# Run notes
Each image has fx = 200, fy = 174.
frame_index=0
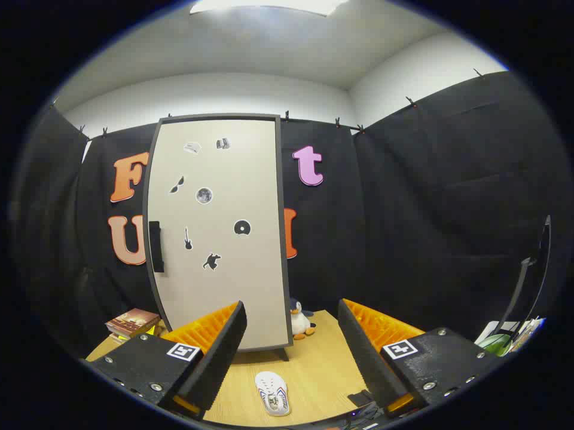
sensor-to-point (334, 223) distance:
43.9 inches
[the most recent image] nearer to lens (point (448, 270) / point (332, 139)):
point (448, 270)
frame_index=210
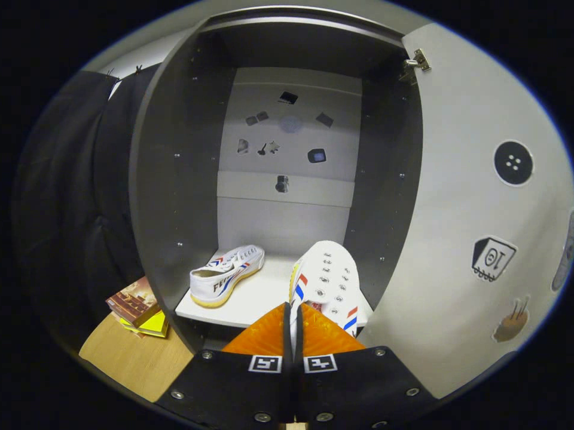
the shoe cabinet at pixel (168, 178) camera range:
9.8 inches
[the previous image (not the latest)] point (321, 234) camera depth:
42.9 inches
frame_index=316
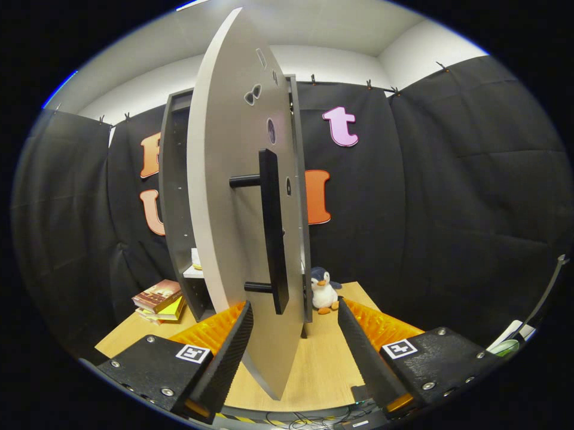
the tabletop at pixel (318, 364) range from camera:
15.8 inches
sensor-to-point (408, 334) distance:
3.0 inches
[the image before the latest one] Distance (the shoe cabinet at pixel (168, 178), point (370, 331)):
16.3 inches
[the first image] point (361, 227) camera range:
45.3 inches
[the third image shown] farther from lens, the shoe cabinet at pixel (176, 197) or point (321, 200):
point (321, 200)
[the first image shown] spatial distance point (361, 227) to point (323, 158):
21.4 inches
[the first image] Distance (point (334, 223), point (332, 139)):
25.4 inches
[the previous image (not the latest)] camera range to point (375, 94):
13.0 inches
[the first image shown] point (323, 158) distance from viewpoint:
45.7 inches
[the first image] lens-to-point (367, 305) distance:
42.4 inches
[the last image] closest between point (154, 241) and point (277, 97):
point (277, 97)
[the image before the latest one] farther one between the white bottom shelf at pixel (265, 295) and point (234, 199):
point (234, 199)
